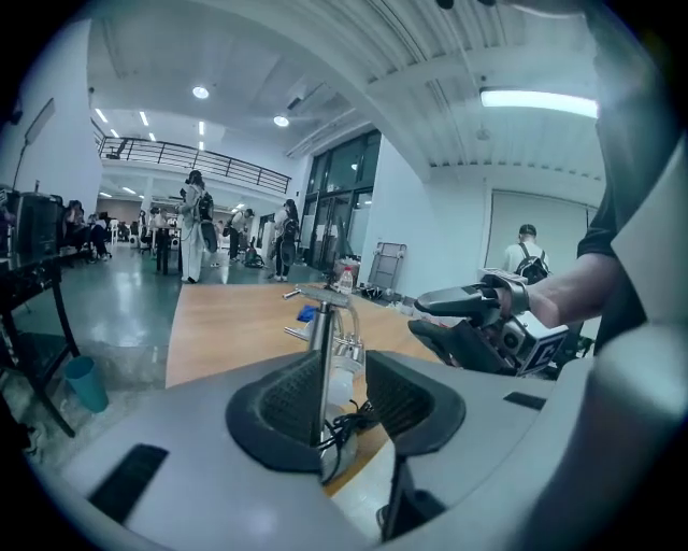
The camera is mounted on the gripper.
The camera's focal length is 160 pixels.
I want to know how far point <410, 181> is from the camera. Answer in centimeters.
280.0 centimeters
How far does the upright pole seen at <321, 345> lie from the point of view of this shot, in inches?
5.5 inches
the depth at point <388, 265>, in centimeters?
309.5 centimeters
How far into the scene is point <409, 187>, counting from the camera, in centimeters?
282.4 centimeters
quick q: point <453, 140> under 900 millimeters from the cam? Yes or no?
no
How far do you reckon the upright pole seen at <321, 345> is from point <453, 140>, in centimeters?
288.2 centimeters
